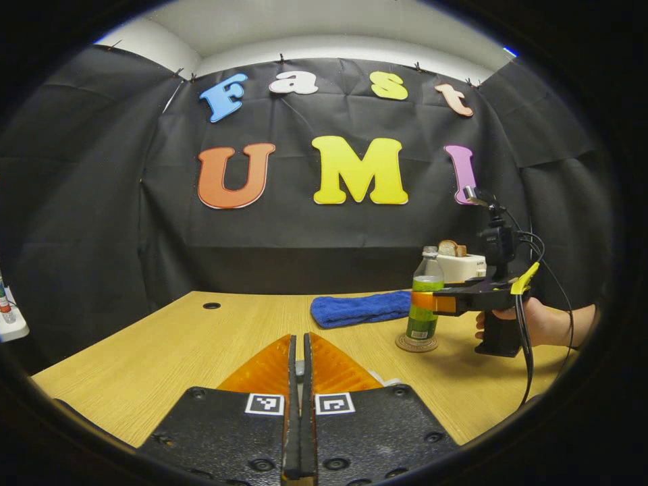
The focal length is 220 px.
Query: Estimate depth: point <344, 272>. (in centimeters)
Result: 71 cm
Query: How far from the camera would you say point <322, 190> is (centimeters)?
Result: 71 cm
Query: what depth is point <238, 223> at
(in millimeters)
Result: 689 mm
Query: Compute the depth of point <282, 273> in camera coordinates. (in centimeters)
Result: 69 cm
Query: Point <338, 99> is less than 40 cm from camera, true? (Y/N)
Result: N
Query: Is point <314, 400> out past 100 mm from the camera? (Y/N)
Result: N
